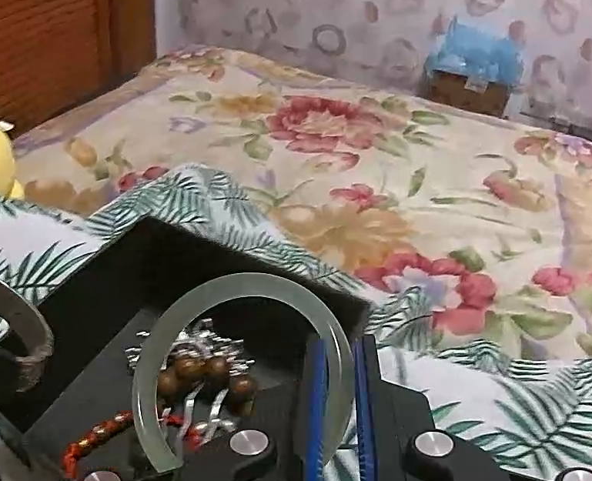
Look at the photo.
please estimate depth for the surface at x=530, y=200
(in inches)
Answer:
Approximately 35.3 in.
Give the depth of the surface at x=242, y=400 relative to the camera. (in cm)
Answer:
Approximately 20.8 cm.
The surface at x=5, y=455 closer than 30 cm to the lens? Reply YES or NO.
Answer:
YES
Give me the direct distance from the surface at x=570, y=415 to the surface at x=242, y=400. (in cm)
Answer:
About 16.9 cm, straight-line.
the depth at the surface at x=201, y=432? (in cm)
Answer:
Approximately 19.8 cm.
